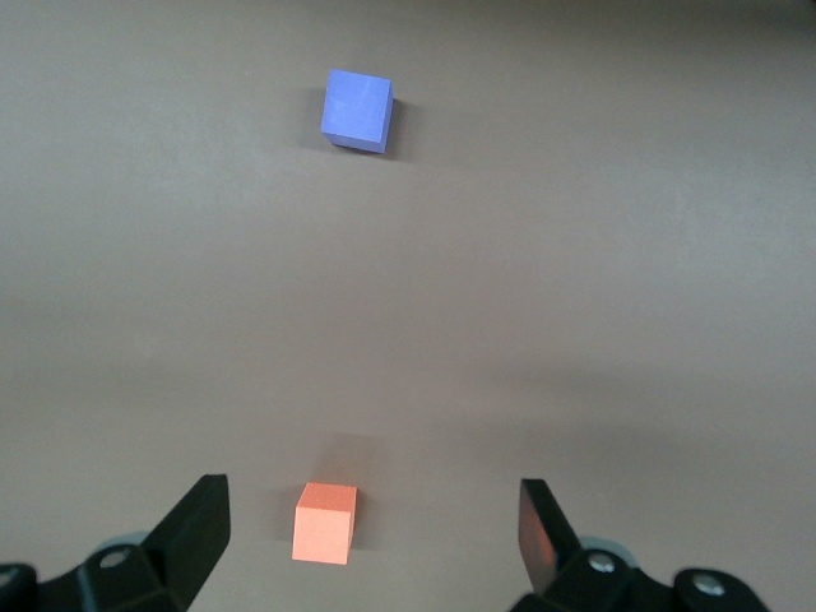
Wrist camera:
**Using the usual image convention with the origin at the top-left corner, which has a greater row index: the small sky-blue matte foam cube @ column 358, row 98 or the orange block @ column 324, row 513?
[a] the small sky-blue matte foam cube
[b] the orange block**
[b]

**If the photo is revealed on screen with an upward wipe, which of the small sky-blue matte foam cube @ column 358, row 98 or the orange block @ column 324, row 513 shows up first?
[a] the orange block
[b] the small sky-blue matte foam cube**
[a]

